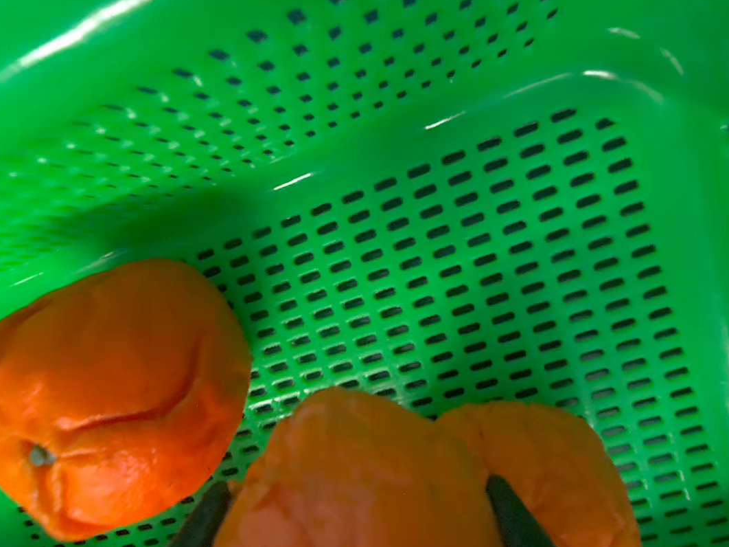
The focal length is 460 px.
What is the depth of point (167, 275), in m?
0.135
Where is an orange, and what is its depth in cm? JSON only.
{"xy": [106, 383], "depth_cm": 11.1}
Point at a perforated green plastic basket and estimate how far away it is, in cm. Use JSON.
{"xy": [568, 136], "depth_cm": 14.1}
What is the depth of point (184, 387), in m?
0.122
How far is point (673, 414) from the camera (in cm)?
14.9
